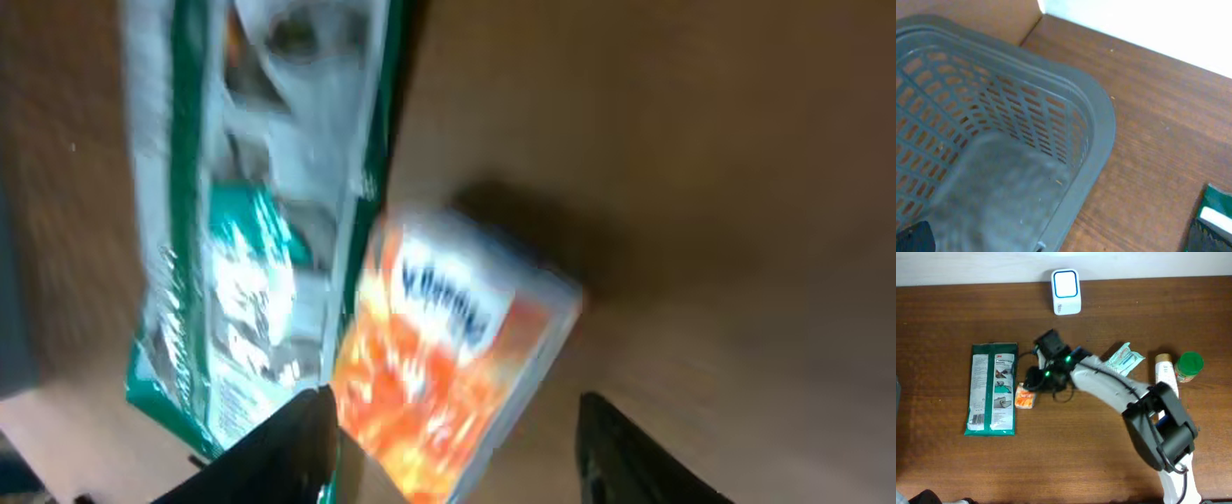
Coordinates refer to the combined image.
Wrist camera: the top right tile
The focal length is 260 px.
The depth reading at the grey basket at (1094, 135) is 21.4 centimetres.
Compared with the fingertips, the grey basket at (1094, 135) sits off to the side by 2.7 centimetres right.
